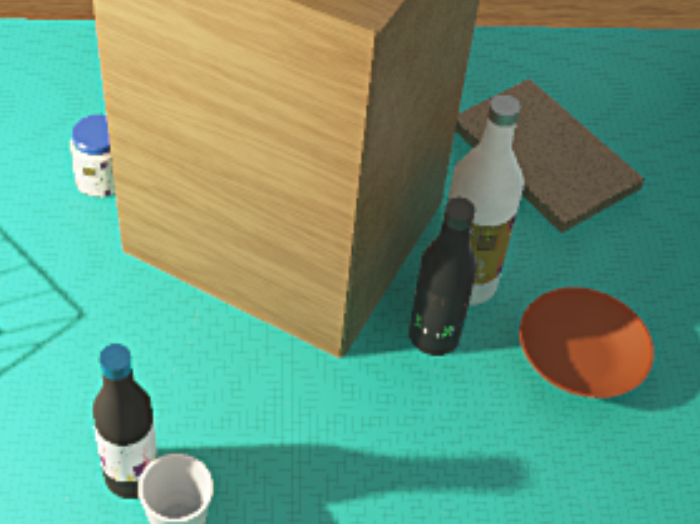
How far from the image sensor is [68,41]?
1729 millimetres

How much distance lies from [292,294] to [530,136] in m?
0.44

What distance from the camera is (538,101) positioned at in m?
1.68

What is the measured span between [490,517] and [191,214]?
1.478 ft

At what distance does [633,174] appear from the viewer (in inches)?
63.54

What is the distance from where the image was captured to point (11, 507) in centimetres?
129.7

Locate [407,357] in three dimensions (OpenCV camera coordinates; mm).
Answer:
(64, 108, 1449)

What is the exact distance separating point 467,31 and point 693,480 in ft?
1.74

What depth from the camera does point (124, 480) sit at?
4.198ft

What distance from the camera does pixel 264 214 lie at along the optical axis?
4.281 ft

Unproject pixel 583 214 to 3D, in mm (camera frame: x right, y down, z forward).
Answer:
(285, -62, 1573)

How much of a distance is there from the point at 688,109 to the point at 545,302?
16.57 inches

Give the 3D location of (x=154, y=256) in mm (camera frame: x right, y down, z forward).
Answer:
(-237, -6, 1481)

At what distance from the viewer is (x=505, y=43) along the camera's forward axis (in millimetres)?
1779

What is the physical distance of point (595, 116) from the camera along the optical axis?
1.70m

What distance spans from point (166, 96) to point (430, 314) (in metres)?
0.39

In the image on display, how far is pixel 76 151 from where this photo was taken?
1500 millimetres
